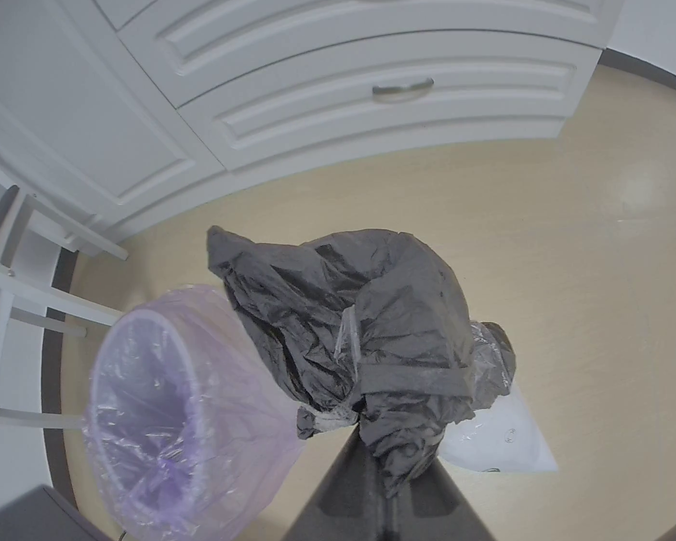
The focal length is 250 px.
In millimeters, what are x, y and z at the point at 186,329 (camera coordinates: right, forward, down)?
(-154, 232, 56)

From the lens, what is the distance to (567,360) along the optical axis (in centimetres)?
29.1

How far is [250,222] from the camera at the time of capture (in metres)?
0.577

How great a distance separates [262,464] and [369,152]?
0.588m

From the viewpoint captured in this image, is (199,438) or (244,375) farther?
(244,375)

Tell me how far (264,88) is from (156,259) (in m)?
0.535

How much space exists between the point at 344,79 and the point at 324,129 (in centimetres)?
11.3

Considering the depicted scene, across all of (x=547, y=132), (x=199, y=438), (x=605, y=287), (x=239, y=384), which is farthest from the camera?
(x=547, y=132)

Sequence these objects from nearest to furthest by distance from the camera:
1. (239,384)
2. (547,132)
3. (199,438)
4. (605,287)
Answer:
(199,438) → (239,384) → (605,287) → (547,132)

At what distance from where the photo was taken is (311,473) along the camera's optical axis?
0.345m

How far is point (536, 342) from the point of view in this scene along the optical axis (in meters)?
0.320

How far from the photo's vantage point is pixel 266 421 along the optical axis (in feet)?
0.760

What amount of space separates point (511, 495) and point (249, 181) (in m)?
0.834

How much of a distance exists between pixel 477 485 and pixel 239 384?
38.4 centimetres

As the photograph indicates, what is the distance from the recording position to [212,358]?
0.220 m

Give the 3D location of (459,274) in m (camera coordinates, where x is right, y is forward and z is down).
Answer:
(0.209, 0.398, 0.005)

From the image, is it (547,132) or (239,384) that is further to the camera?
(547,132)

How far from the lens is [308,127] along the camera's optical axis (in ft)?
1.519

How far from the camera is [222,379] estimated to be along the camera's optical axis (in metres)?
0.212

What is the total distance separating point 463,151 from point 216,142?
0.531 meters

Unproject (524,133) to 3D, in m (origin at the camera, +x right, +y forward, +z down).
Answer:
(0.422, 0.449, -0.336)

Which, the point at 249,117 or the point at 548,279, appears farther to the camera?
the point at 249,117

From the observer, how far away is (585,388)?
0.264 meters
